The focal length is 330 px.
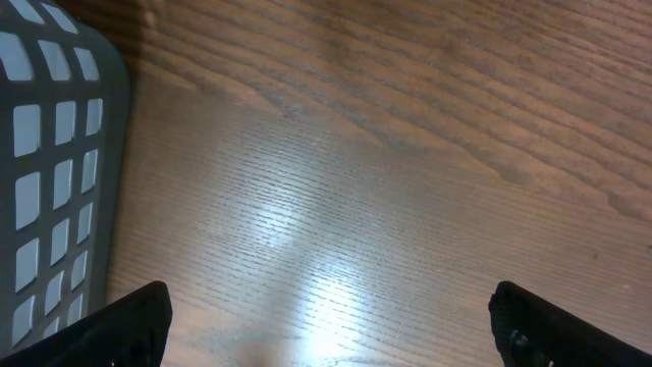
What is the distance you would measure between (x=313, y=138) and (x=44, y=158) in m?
0.151

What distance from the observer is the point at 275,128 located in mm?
239

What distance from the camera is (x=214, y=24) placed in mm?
221

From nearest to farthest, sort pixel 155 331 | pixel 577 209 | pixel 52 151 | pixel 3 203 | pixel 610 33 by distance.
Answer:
1. pixel 155 331
2. pixel 3 203
3. pixel 52 151
4. pixel 610 33
5. pixel 577 209

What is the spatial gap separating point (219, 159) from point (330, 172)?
0.084m

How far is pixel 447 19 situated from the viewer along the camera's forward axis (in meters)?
0.211

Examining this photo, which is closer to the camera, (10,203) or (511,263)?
(10,203)

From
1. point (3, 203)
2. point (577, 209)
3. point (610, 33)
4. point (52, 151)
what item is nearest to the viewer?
point (3, 203)

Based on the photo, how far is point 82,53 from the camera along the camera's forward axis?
0.176 metres

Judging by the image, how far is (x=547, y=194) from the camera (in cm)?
24.0

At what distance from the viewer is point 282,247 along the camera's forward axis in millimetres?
266

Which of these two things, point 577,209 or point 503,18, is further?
point 577,209

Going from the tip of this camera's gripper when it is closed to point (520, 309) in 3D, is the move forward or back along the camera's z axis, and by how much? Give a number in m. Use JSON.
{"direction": "back", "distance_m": 0.017}

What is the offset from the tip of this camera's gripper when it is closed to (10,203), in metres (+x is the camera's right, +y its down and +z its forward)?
(-0.140, -0.025, 0.049)

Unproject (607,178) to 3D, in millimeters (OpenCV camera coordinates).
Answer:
(199, -4, 234)

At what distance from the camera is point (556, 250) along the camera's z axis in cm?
25.2

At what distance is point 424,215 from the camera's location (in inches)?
9.89

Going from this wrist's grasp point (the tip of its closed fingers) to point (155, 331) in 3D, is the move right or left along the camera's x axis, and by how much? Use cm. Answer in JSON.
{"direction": "left", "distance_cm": 4.7}

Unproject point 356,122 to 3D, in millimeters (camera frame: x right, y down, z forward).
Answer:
(19, -44, 234)

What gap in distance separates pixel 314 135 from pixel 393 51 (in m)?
0.078

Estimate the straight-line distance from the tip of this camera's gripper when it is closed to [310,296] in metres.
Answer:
0.193

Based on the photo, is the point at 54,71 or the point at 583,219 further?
the point at 583,219

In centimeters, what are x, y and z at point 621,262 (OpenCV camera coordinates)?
(22.5, 6.0, 25.2)

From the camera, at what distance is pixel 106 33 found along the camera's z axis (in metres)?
0.226

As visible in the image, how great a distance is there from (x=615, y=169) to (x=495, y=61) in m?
0.118

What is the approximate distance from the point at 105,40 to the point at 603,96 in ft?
1.088

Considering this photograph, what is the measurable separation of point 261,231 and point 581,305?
0.265 meters
